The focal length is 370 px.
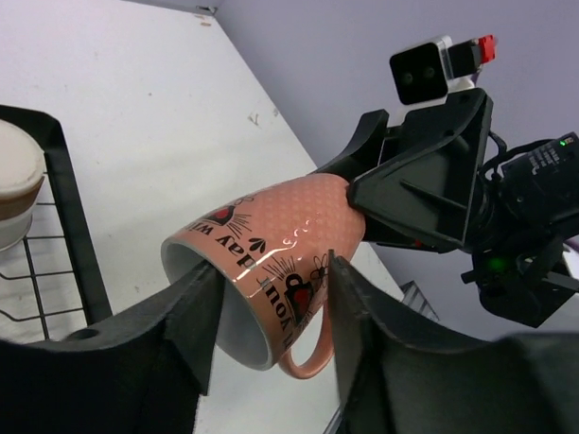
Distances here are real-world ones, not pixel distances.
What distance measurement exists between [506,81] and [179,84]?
523 mm

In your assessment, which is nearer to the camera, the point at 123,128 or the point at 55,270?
the point at 55,270

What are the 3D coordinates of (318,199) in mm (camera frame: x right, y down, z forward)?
(13, -8, 171)

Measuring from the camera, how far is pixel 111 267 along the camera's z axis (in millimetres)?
379

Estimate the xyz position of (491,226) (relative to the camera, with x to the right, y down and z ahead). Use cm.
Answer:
(16.0, 0.7, 28.9)

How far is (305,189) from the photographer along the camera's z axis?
0.572ft

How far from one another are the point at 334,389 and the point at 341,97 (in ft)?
2.351

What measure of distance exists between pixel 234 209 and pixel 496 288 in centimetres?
25.6

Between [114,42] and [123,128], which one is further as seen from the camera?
[114,42]

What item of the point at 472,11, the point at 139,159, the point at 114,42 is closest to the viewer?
the point at 139,159

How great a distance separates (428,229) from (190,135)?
433 millimetres

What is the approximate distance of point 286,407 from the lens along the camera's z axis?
433 millimetres

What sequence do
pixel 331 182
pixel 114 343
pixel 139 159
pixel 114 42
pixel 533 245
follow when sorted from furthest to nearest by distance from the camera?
pixel 114 42, pixel 139 159, pixel 533 245, pixel 331 182, pixel 114 343

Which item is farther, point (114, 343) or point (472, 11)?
point (472, 11)

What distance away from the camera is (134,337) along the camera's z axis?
6.8 centimetres

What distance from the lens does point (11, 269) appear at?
0.301 meters

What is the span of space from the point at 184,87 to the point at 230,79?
0.408 feet

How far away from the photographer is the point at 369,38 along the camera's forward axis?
2.215 feet

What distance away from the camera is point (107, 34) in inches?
21.33

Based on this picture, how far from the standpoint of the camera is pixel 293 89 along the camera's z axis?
2.567 ft

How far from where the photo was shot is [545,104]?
565mm

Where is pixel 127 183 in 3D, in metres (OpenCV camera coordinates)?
(-0.194, -0.040, 0.441)

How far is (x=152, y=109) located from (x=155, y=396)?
1.736 ft
